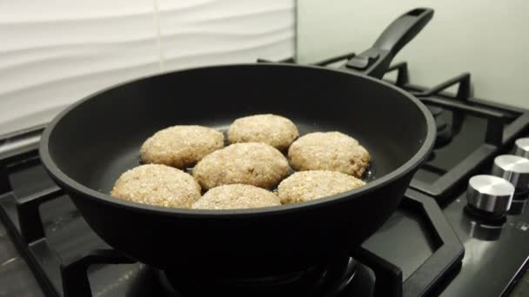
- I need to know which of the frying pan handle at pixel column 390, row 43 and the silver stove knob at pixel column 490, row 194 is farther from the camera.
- The frying pan handle
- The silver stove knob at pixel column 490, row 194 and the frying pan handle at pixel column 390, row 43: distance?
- 0.183 m
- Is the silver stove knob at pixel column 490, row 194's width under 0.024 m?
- No
